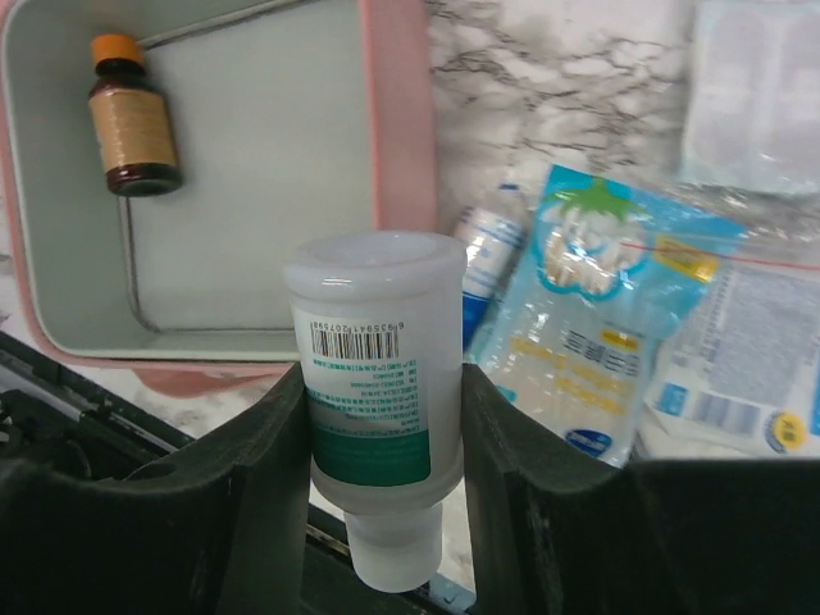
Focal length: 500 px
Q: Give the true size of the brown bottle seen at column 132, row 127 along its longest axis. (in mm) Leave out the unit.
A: 103
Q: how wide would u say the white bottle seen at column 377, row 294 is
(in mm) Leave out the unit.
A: 36
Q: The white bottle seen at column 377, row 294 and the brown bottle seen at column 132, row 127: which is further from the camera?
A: brown bottle
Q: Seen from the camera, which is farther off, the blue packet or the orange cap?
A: orange cap
